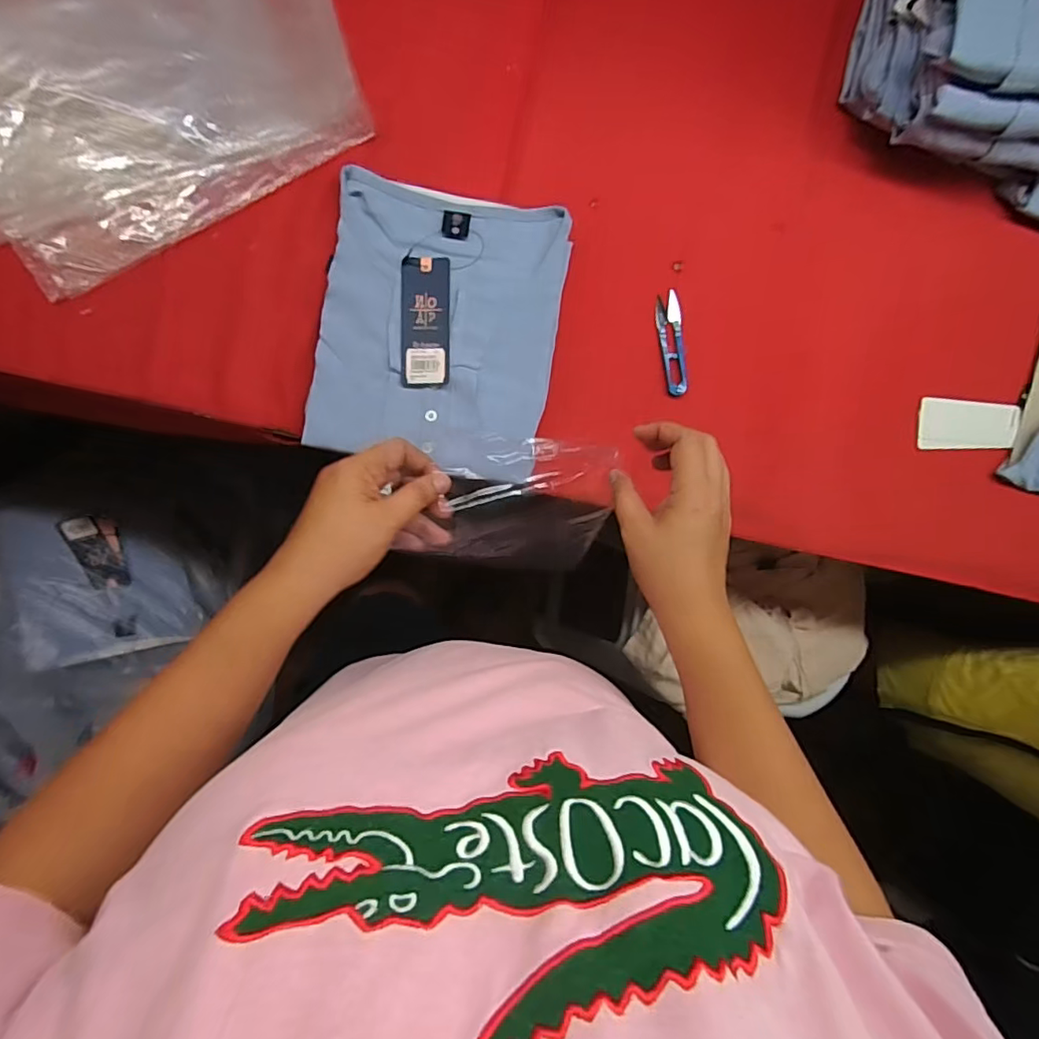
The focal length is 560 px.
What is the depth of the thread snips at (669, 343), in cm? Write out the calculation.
Endpoints: (669, 289), (679, 398)
Physical span: about 11.1 cm
Span in pixels = sqrt((679 - 669)^2 + (398 - 289)^2) = 109 px
Distance from the camera = focal length * physical span / span in pixels = 560 * 11.1 / 109 = 57.0 cm
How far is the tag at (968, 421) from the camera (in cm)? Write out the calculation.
Endpoints: (917, 421), (1017, 431)
Physical span: about 11.0 cm
Span in pixels = sqrt((1017 - 917)^2 + (431 - 421)^2) = 100 px
Distance from the camera = focal length * physical span / span in pixels = 560 * 11.0 / 100 = 61.6 cm
